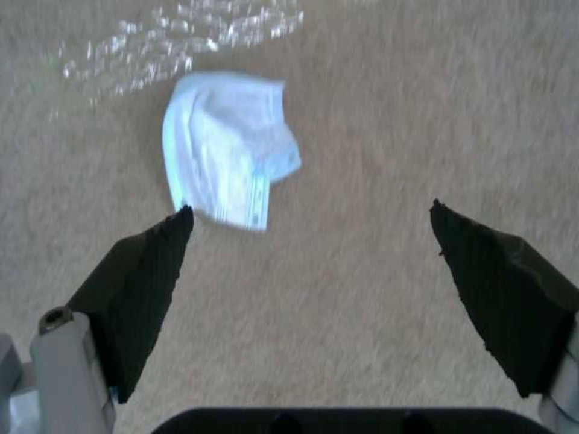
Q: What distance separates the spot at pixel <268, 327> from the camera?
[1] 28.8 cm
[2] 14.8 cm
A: [1]
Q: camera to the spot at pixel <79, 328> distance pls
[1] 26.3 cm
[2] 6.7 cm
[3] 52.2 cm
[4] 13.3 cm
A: [2]
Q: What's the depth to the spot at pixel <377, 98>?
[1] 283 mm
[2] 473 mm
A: [1]
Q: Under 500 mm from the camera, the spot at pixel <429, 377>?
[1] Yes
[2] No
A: [1]
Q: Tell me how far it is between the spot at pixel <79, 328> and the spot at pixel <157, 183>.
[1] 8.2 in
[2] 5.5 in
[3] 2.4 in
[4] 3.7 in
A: [1]
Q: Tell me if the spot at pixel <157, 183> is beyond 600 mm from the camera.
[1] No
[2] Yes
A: [1]
